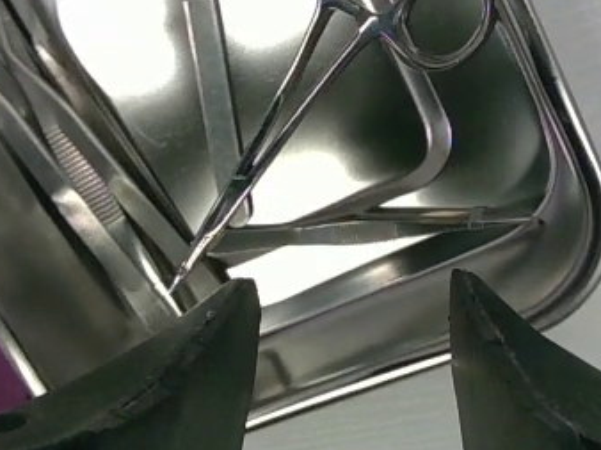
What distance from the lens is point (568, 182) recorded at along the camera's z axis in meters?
0.181

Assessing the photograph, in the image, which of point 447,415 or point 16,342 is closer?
point 16,342

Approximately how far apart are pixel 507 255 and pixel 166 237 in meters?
0.103

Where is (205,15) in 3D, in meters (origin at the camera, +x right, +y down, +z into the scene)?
(-0.026, -0.058, 0.195)

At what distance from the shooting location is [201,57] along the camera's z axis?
200 mm

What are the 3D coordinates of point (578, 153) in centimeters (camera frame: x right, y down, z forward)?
(5.9, -1.5, 14.4)

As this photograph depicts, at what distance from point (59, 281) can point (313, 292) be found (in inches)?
2.99

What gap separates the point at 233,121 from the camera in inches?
8.04

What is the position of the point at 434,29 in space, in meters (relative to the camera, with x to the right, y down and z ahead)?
(0.035, -0.052, 0.181)

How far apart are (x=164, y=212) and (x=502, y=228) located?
102 mm

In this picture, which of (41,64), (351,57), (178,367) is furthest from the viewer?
(41,64)

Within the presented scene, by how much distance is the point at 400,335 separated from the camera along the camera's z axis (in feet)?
0.680

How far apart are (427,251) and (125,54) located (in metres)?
0.104

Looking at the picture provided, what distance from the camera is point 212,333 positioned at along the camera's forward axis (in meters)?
0.112

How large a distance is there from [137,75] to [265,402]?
0.099m

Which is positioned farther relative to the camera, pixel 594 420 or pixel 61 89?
pixel 61 89

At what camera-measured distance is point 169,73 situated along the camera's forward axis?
204mm

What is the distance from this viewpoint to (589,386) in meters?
0.084

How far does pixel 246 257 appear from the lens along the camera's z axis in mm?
220

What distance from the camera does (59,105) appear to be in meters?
0.213

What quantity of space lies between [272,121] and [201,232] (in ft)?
0.140

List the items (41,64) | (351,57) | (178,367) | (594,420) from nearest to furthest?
1. (594,420)
2. (178,367)
3. (351,57)
4. (41,64)

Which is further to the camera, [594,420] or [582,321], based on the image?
[582,321]
